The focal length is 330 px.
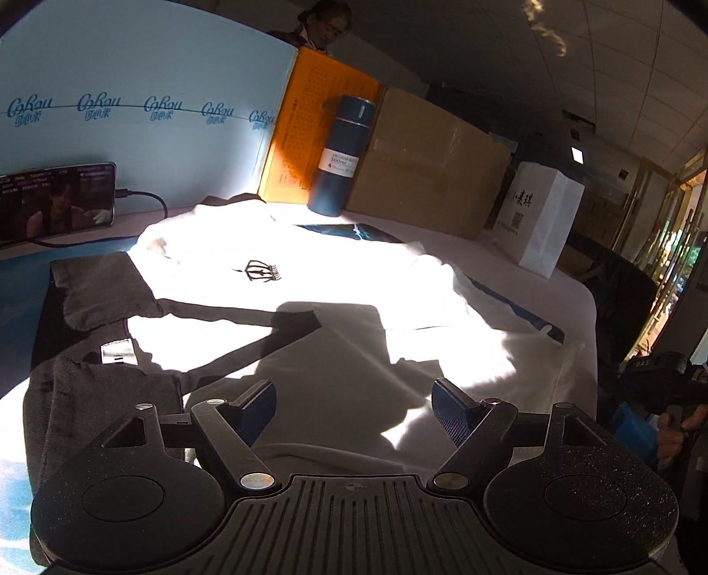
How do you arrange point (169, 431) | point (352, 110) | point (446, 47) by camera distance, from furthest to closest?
1. point (446, 47)
2. point (352, 110)
3. point (169, 431)

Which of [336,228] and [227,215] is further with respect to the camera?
[336,228]

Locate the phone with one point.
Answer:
[58,199]

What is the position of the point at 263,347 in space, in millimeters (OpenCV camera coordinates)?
(-57, 26, 198)

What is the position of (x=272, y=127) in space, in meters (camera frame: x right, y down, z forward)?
(-0.130, -0.278, 0.452)

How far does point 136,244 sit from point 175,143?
0.15 meters

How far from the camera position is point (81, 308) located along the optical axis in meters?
0.15

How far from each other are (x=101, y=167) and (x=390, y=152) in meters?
0.51

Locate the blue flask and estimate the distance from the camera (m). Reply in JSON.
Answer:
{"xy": [343, 155], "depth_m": 0.507}

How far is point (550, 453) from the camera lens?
6.3cm

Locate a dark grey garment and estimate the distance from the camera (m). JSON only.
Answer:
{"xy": [102, 406], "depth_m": 0.110}

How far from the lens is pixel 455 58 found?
3.40 meters

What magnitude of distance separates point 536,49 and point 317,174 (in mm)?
3527

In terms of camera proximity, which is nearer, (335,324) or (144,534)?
(144,534)

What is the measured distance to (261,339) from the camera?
0.666 ft

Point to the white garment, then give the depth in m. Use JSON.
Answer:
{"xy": [309, 283], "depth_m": 0.290}

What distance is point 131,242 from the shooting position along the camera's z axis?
10.48 inches

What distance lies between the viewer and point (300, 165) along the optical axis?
53.2cm

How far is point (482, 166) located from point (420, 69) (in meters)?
5.14

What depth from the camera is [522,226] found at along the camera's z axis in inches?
28.79

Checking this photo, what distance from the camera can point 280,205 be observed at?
20.97 inches
